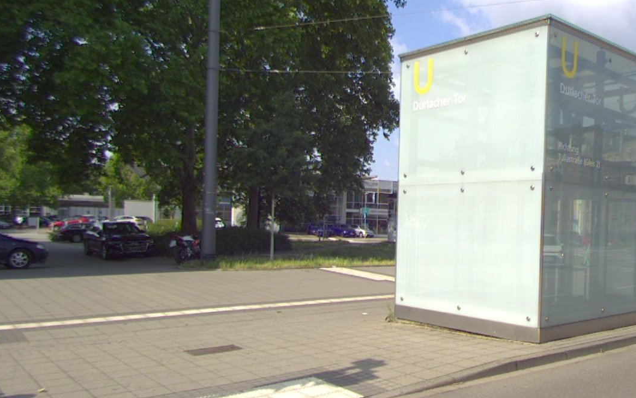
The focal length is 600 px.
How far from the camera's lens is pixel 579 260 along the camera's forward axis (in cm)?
788

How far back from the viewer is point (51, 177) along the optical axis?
113ft

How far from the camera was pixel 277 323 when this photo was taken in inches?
378

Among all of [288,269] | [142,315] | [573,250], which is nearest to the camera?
[573,250]

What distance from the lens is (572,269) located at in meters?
7.78

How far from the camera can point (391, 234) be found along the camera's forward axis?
370 inches

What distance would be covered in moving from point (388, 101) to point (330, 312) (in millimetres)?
3760

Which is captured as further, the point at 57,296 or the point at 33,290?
the point at 33,290

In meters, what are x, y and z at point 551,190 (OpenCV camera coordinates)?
(3.04, -0.12, 7.46)

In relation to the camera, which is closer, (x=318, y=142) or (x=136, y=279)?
(x=136, y=279)

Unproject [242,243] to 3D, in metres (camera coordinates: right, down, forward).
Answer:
(-3.65, 2.19, 30.97)

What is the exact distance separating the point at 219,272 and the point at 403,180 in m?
8.64

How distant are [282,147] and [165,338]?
43.8 feet

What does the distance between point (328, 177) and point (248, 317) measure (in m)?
32.0

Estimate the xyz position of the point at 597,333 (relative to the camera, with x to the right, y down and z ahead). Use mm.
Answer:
(3927, 1818, 7846)

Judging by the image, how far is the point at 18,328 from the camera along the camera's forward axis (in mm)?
9041

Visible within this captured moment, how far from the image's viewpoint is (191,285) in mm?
13873

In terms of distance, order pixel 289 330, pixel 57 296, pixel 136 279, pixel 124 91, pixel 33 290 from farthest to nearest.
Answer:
pixel 124 91, pixel 136 279, pixel 33 290, pixel 57 296, pixel 289 330

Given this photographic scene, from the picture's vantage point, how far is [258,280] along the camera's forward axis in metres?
14.8

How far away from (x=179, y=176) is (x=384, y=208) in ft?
67.9

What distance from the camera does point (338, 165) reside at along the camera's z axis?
34.4 m

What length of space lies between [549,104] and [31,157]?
2288cm

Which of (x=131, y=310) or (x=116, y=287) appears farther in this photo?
(x=116, y=287)
